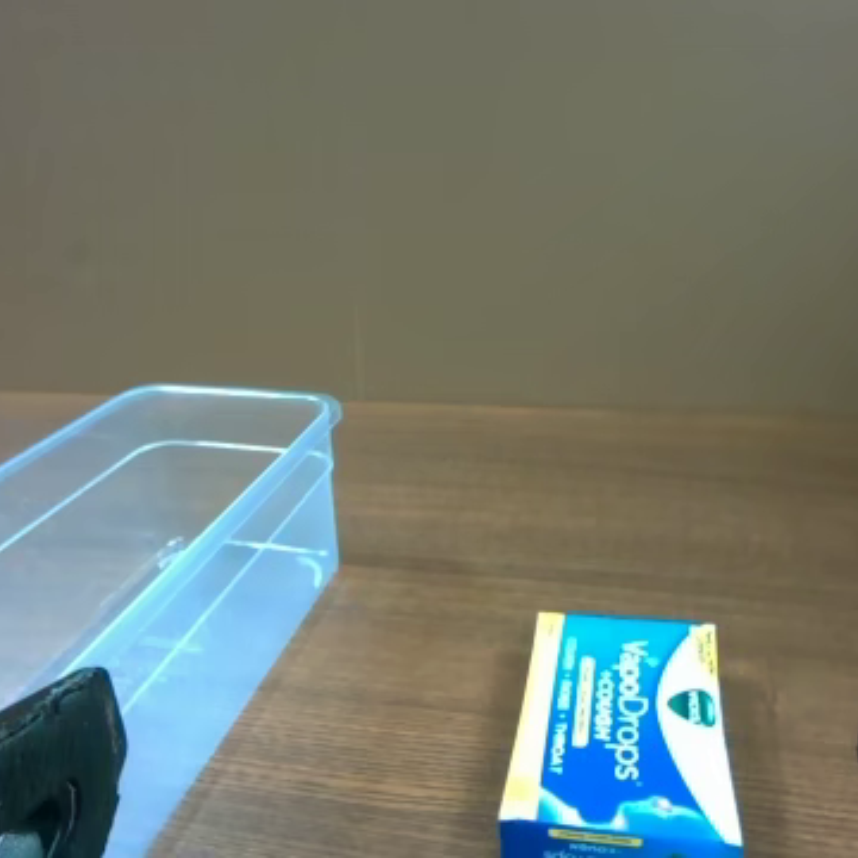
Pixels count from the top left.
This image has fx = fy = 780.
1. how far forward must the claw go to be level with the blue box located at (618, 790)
11.9 cm or so.
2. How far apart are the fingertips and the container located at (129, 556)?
40.2 cm in a straight line.
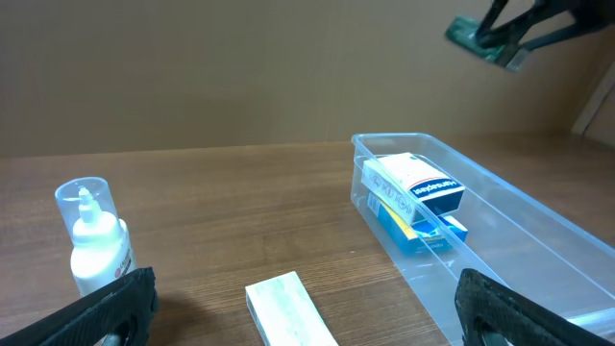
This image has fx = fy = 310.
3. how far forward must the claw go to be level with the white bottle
9.2 cm or so.
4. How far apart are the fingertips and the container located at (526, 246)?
32.6 cm in a straight line.
